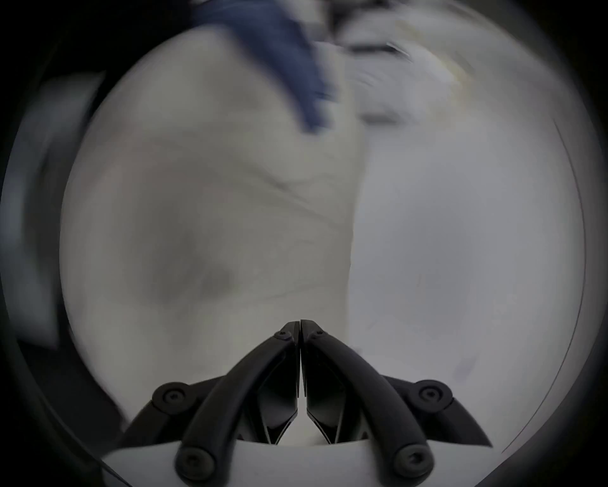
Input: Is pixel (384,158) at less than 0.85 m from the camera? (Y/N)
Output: N
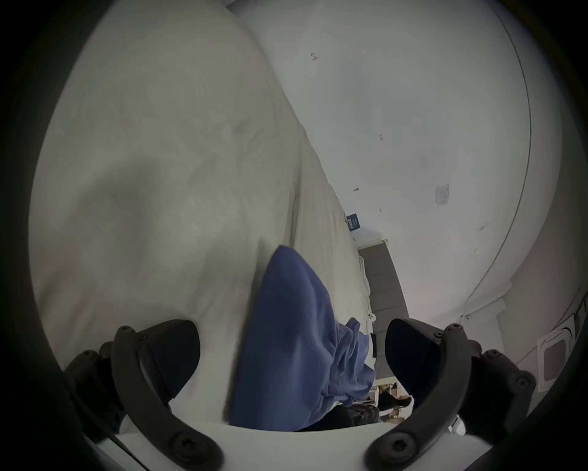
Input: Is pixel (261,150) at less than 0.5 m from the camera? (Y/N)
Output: Y
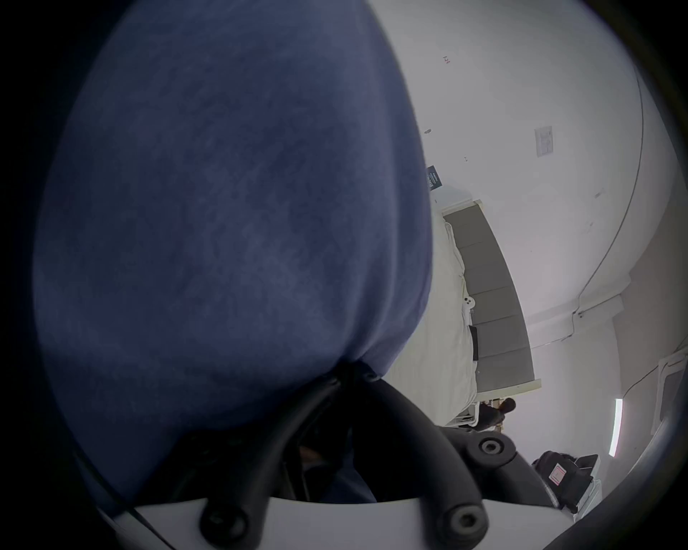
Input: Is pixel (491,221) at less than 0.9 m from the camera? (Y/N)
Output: N
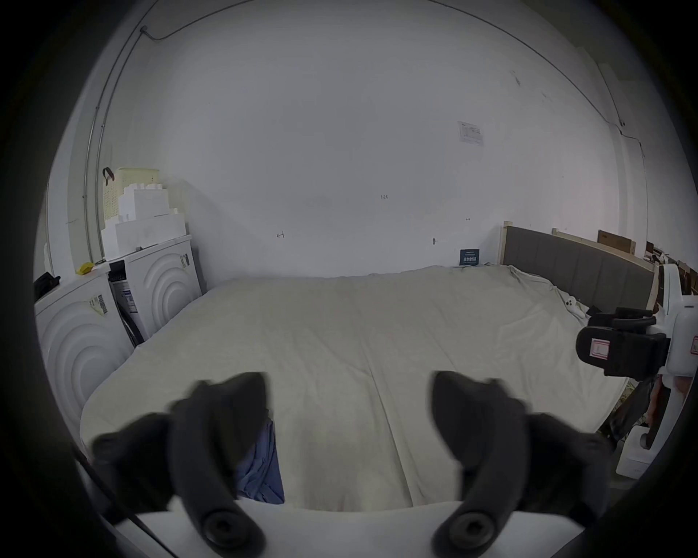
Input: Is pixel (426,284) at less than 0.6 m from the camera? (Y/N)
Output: N
